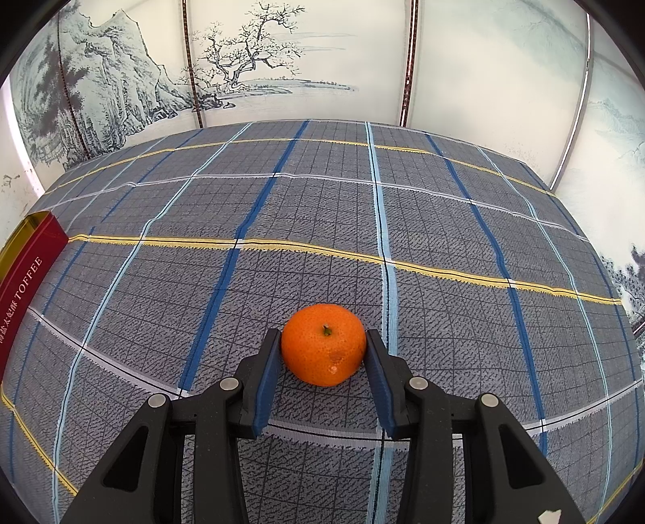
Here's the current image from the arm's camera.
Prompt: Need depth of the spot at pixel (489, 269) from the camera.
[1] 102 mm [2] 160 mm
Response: 2

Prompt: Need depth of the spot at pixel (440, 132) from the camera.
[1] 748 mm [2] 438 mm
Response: 2

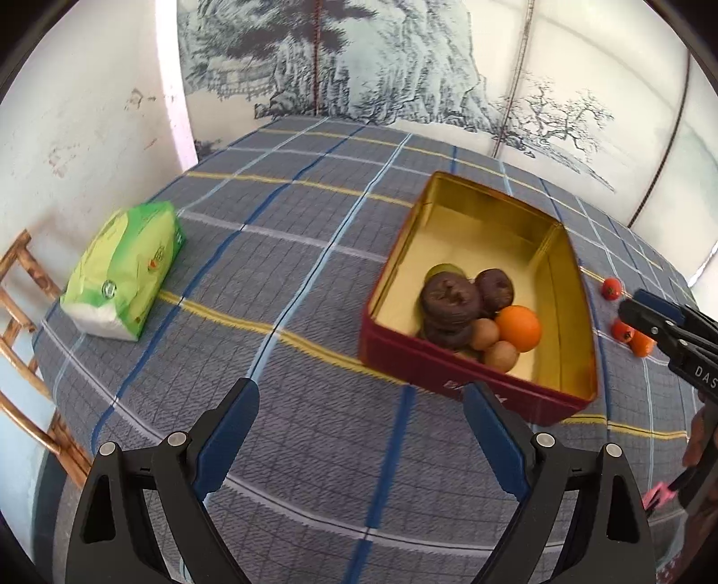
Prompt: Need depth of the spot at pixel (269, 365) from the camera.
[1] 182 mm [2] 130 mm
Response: 1

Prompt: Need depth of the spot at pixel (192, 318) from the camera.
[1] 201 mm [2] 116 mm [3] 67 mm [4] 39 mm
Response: 1

